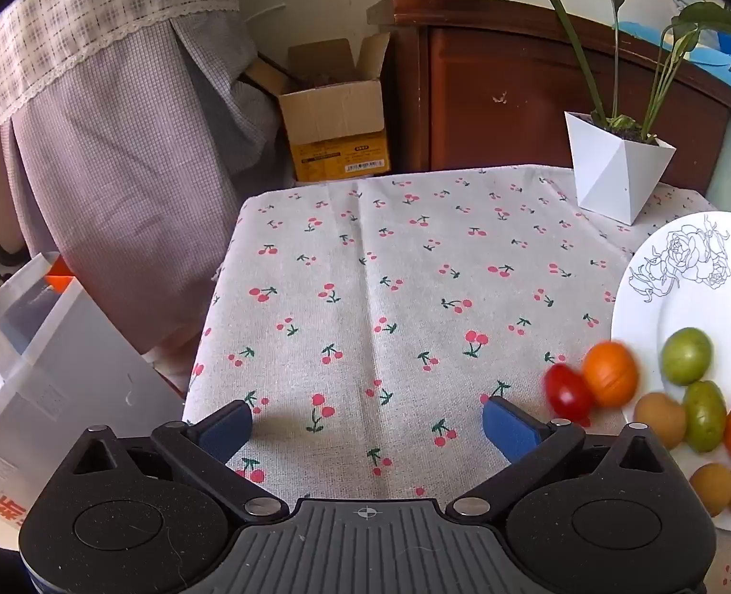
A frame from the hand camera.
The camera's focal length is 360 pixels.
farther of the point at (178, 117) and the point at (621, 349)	The point at (178, 117).
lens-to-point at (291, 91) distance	47.3 centimeters.
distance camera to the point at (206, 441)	9.5 centimeters.
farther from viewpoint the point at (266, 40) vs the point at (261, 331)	The point at (266, 40).
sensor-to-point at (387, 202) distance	27.9 centimeters.
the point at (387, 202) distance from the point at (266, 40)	51.2 centimeters.
